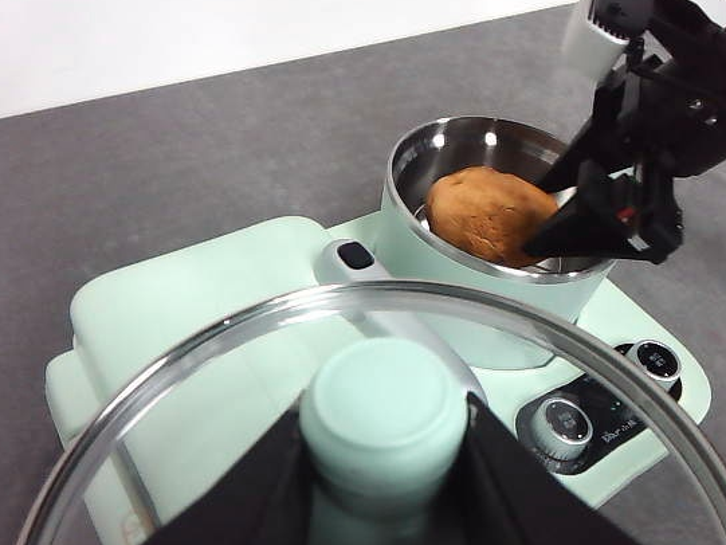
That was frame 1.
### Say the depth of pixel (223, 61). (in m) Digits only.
0.688

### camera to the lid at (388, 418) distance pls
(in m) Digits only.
0.102

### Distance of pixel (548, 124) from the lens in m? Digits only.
0.710

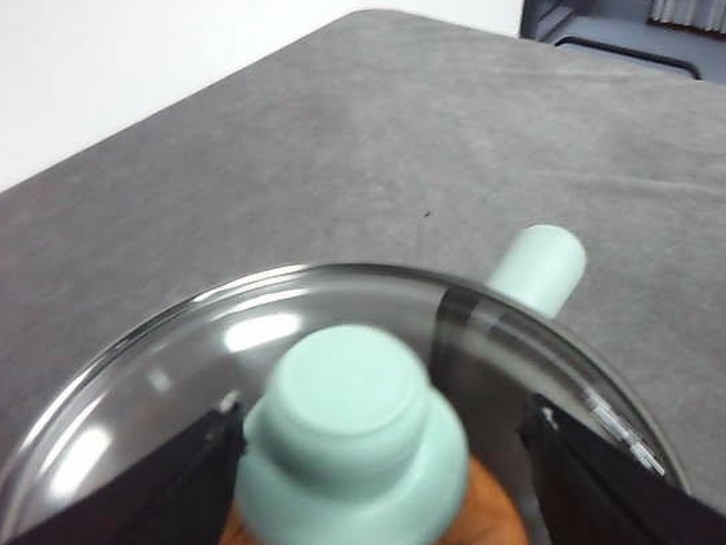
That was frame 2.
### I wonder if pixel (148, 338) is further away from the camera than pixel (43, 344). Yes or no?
No.

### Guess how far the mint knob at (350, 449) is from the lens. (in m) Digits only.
0.106

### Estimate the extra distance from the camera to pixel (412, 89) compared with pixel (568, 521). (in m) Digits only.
0.523

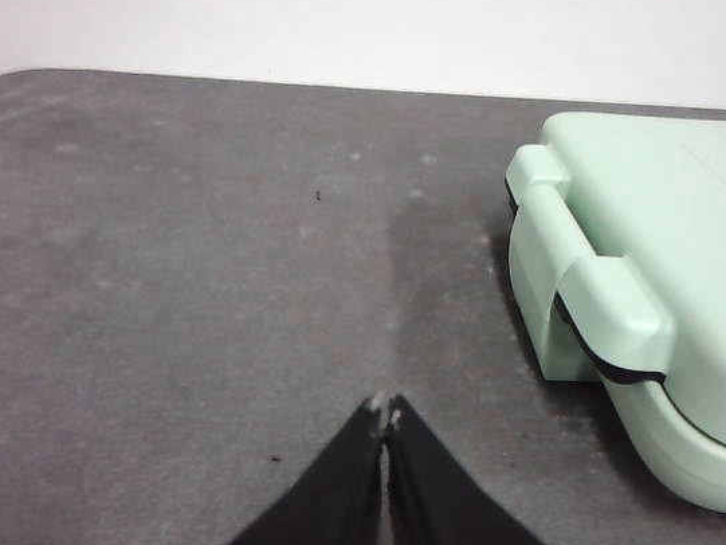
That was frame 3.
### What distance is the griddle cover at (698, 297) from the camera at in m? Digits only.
0.218

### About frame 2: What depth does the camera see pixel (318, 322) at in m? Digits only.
0.198

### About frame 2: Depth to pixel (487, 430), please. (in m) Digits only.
0.184

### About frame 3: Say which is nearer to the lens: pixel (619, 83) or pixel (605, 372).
pixel (605, 372)

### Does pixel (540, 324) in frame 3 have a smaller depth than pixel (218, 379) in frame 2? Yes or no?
No.

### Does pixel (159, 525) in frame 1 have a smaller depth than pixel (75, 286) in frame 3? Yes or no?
Yes.

